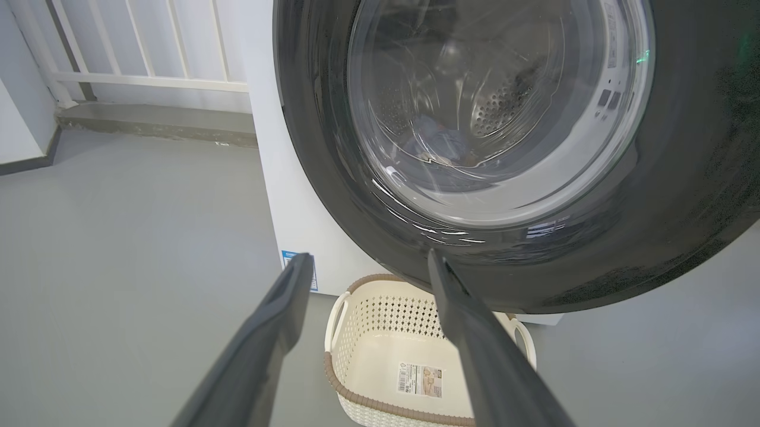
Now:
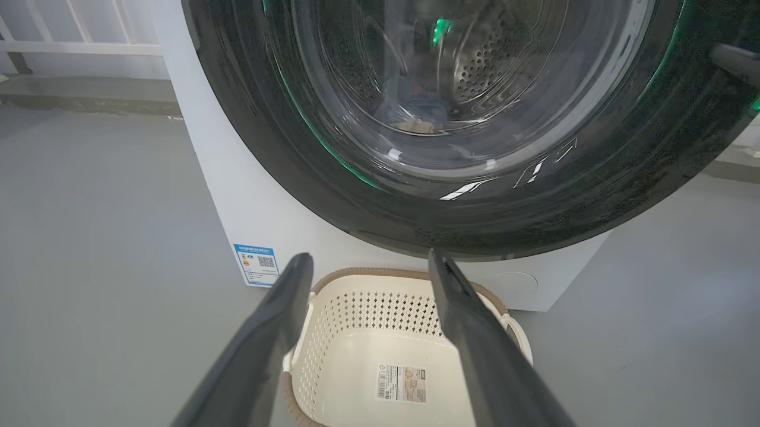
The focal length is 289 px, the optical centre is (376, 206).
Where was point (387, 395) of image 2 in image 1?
[407, 389]
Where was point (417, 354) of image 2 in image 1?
[434, 356]
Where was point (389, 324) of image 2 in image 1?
[410, 328]
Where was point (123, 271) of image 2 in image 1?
[179, 272]
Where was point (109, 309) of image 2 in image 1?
[168, 303]
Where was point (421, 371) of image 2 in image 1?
[438, 371]
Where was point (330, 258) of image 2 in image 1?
[361, 265]
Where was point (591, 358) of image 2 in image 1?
[596, 370]
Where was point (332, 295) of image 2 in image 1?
[362, 297]
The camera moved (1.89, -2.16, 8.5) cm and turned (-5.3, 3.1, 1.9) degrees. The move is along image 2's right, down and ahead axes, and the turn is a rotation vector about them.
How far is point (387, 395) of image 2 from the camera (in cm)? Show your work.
Match in image 1: (407, 389)
Lens distortion: small
Corrected for the turn = (407, 389) rotated by (5.3, -3.1, -1.9) degrees = (395, 352)
Parallax in y = 352 - 395 = -43 px
Pixels from centre = 352 - 206 = 146 px
Depth = (focal length * move down - pixels from centre * move ahead) / parallax = (289 * (-2.16) - 146 * 8.5) / (-43) = (-624.24 - 1241) / (-43) = -1865.24 / (-43) = 43.4 cm
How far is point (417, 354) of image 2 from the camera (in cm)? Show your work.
Match in image 1: (434, 356)
Lens distortion: small
Corrected for the turn = (434, 356) rotated by (5.3, -3.1, -1.9) degrees = (420, 321)
Parallax in y = 321 - 354 = -33 px
Pixels from centre = 321 - 206 = 115 px
Depth = (focal length * move down - pixels from centre * move ahead) / parallax = (289 * (-2.16) - 115 * 8.5) / (-33) = (-624.24 - 977.5) / (-33) = -1601.74 / (-33) = 48.5 cm
